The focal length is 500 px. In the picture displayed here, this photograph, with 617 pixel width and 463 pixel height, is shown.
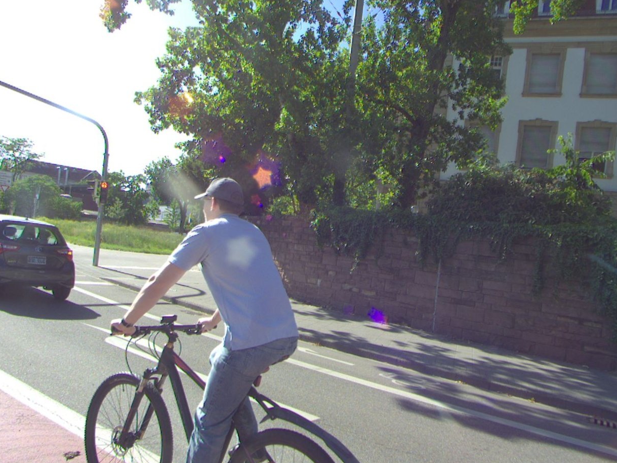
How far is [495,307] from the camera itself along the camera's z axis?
1035cm

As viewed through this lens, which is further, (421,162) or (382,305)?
(421,162)

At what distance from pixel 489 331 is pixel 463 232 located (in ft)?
6.88

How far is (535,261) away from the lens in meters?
9.96

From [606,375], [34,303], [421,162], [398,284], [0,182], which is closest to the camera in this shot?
[606,375]

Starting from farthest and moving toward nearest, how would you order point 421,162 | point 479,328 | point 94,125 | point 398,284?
point 94,125
point 421,162
point 398,284
point 479,328

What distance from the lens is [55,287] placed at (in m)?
9.45

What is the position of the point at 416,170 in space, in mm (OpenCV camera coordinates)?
(3731, -1990, 17370)

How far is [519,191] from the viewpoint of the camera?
10.9 m

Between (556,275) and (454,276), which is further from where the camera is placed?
(454,276)

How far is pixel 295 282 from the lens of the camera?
2.28 meters

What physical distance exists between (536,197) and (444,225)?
76.1 inches

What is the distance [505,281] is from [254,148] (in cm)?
1188

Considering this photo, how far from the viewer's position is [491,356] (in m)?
9.28

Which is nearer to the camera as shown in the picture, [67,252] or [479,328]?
[67,252]

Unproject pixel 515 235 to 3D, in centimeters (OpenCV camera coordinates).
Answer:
(418, 8, 1015)

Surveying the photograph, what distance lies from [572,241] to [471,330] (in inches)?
102

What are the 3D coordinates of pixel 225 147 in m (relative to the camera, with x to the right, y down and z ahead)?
(-2.85, -2.76, 17.33)

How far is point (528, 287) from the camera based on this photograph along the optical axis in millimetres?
9990

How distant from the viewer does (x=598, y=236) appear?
921 centimetres

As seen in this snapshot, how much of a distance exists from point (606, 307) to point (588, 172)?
3.94 metres

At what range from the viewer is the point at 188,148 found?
60.7ft

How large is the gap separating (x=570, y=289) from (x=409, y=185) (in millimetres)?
10160
